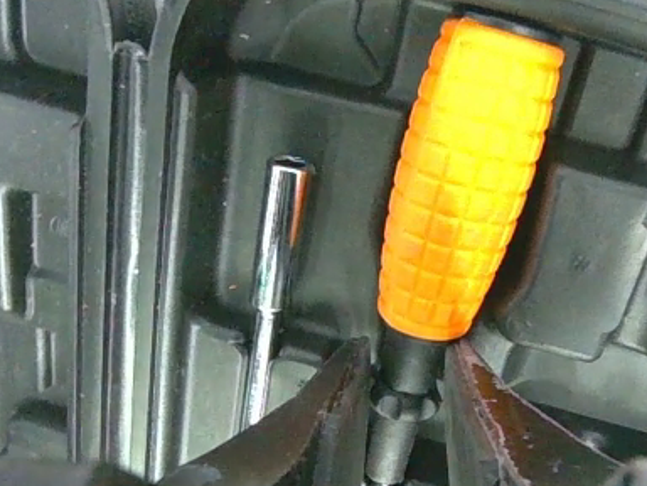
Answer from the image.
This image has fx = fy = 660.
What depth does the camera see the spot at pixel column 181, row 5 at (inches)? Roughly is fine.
5 in
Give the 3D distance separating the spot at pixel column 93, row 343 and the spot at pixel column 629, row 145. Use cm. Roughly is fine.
12 cm
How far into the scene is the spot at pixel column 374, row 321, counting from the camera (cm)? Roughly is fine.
15 cm
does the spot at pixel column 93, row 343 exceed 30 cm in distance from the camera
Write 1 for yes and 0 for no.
0
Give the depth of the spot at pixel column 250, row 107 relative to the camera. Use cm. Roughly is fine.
14 cm
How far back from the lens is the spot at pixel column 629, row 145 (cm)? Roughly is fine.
12 cm
